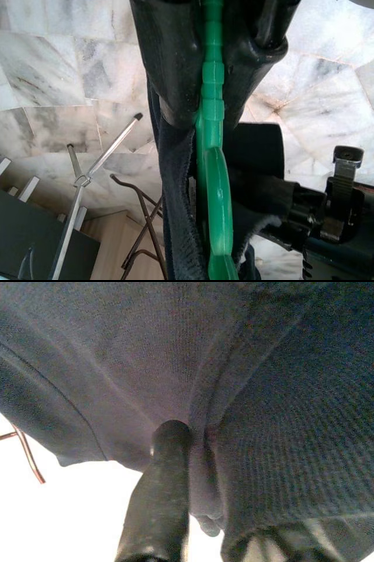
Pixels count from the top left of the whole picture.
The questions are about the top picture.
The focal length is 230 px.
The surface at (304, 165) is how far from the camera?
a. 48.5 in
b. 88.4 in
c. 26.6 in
a

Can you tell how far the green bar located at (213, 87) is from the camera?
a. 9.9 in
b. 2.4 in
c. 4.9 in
b

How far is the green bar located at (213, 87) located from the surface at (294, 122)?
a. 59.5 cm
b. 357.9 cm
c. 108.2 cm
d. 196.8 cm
c

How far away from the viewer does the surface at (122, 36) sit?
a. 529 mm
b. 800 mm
b

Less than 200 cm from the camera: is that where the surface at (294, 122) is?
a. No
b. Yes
b

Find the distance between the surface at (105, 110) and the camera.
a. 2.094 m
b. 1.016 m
b

